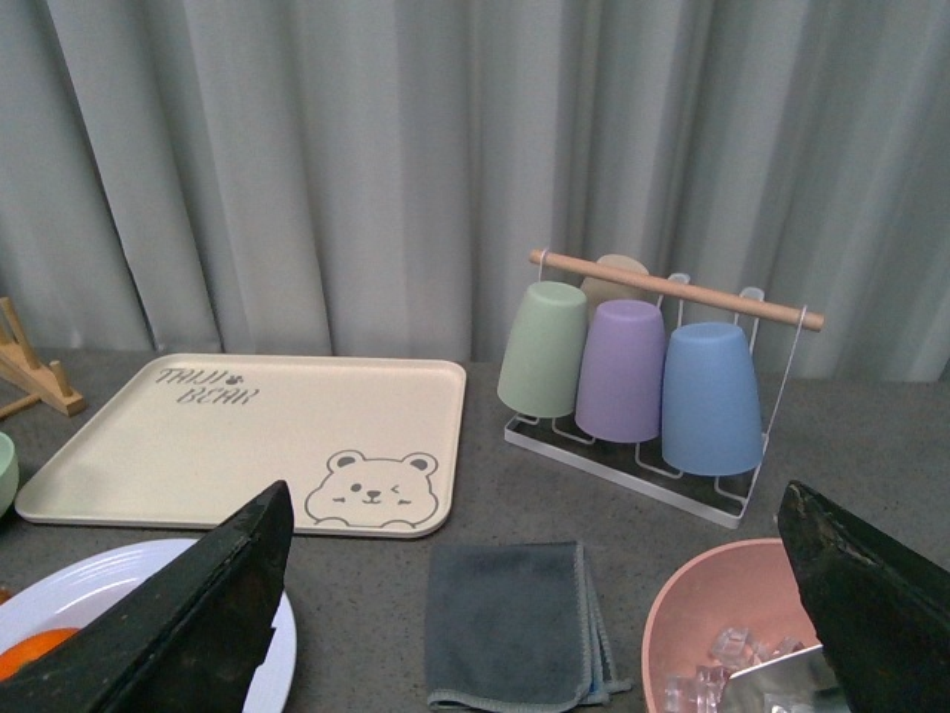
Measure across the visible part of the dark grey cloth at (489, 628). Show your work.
Real size: about 12.2 cm
Edges: (427, 630), (603, 626)
Size in the image = sqrt((603 - 427)^2 + (630 - 626)^2) = 176 px
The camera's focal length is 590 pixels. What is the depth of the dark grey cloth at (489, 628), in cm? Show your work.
Distance from the camera = focal length * real size / size in the image = 590 * 12.2 / 176 = 40.9 cm
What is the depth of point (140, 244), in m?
0.668
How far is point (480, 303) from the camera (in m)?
0.731
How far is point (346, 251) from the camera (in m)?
0.683
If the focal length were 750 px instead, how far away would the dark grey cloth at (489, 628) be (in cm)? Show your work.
Distance from the camera = focal length * real size / size in the image = 750 * 12.2 / 176 = 52.0 cm
